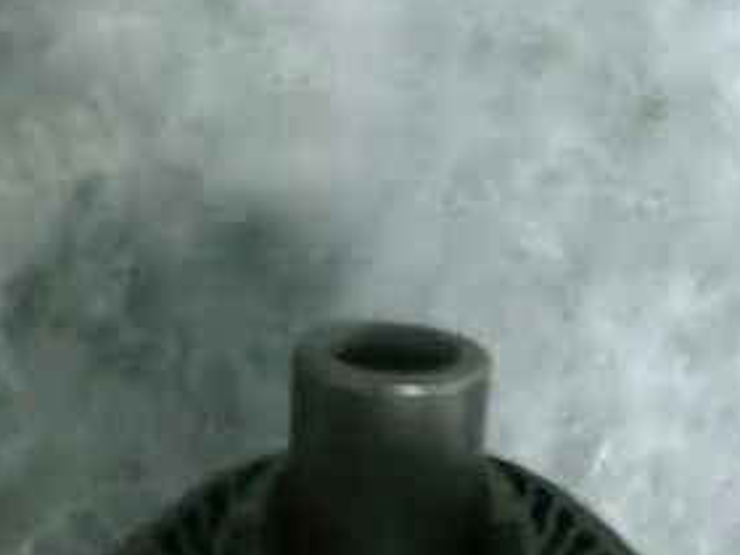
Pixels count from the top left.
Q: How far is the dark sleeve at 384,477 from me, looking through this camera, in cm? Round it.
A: 11 cm, roughly.
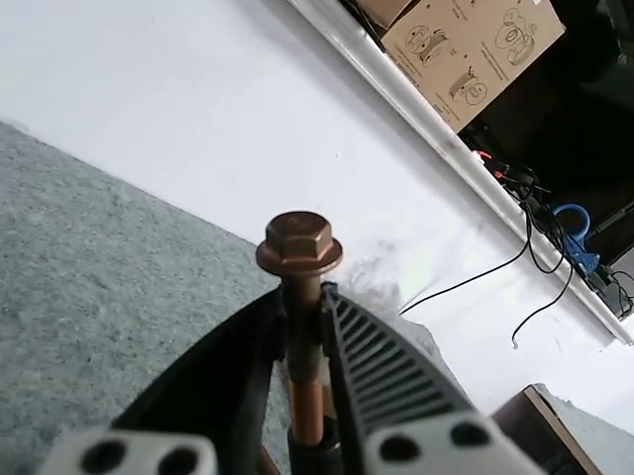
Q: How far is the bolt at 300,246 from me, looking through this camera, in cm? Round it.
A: 12 cm, roughly.
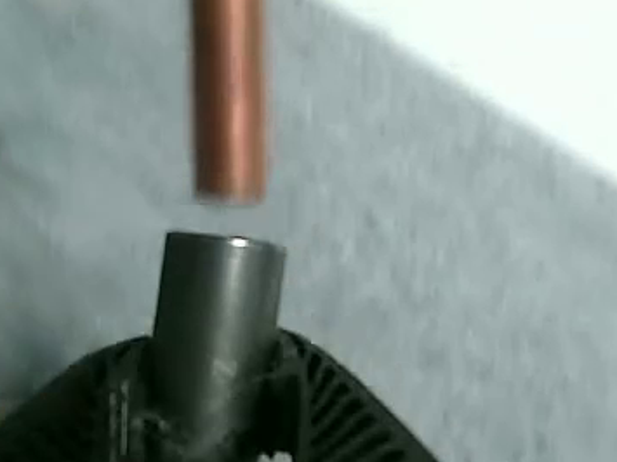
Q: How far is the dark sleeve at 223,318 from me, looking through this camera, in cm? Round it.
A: 11 cm, roughly.
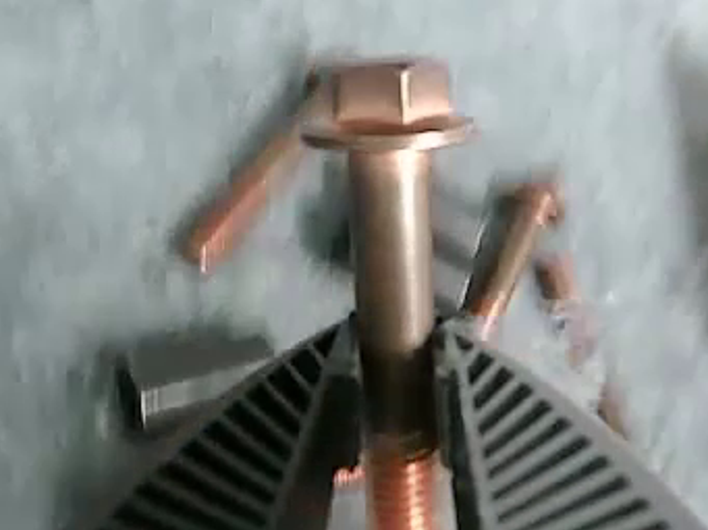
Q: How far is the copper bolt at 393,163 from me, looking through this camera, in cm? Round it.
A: 10 cm, roughly.
